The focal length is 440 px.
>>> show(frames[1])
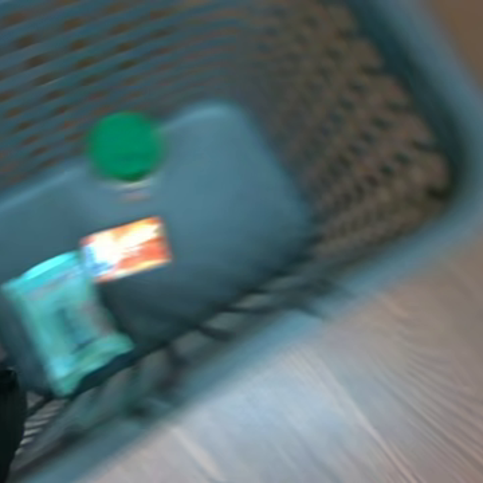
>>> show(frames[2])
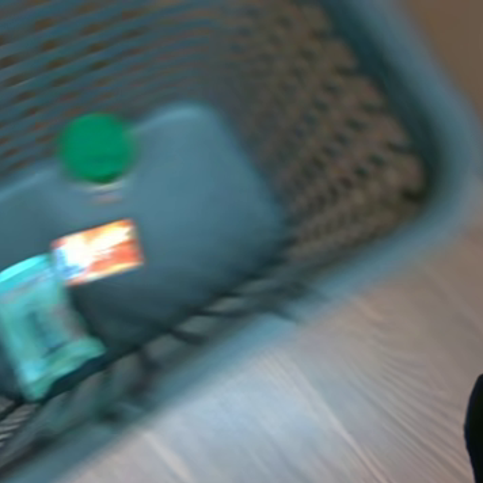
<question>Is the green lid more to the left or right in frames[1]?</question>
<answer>left</answer>
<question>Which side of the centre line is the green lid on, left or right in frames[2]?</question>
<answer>left</answer>
